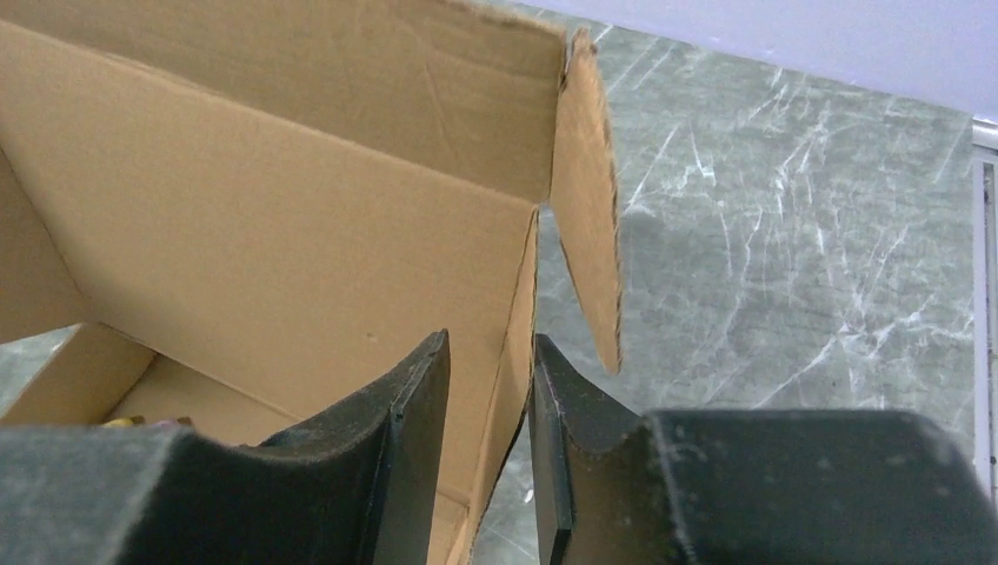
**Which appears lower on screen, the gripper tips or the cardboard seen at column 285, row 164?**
the gripper tips

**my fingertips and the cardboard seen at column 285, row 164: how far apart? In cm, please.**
9.5

